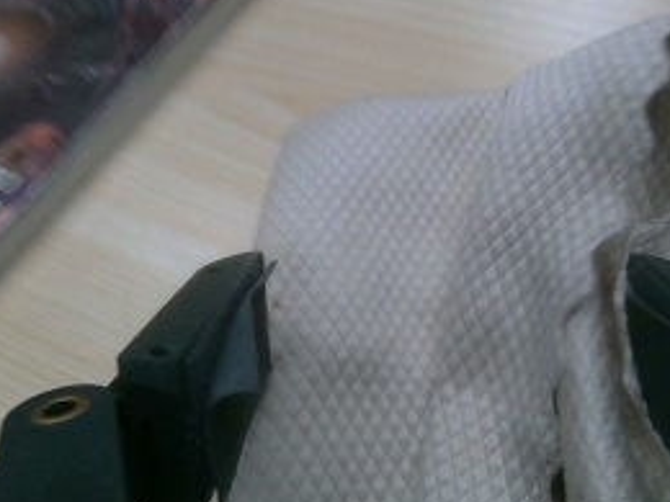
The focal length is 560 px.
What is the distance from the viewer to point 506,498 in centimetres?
8.1

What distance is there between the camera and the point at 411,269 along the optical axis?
0.355ft

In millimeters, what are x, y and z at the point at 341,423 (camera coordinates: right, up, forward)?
(1, -29, 94)

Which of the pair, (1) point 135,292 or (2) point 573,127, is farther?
(1) point 135,292

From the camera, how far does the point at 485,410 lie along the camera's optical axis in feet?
0.29

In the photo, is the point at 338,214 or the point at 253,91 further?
the point at 253,91

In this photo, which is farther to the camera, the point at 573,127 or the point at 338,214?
the point at 338,214

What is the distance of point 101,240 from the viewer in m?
0.15

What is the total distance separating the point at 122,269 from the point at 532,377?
0.10m

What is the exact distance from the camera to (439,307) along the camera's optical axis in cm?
10.0

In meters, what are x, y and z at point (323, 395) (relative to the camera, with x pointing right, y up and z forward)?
(-0.002, -0.025, 0.096)

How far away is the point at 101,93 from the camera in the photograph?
6.81 inches

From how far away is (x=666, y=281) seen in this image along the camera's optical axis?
7.8 cm

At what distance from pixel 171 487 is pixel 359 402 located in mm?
36

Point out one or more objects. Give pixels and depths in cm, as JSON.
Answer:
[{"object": "pale beige cloth", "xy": [452, 328], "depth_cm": 9.4}]

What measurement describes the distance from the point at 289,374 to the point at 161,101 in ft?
0.37

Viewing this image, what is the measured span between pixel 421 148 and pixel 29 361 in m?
0.10

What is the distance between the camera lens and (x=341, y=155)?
13.4 cm
